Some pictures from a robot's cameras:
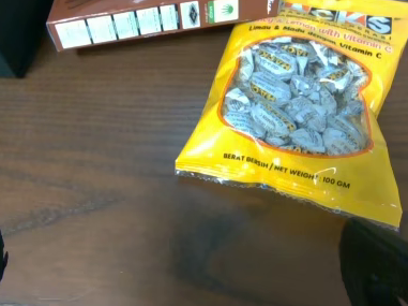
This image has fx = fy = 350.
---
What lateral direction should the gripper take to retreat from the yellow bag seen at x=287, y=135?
Left
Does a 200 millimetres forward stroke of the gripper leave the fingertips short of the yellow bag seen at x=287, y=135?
No
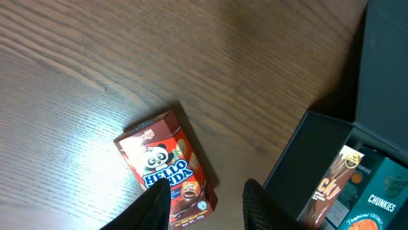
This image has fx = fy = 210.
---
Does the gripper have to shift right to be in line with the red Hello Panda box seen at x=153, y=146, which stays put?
No
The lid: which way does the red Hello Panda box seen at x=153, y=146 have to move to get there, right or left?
Right
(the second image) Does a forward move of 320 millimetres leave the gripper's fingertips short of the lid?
No
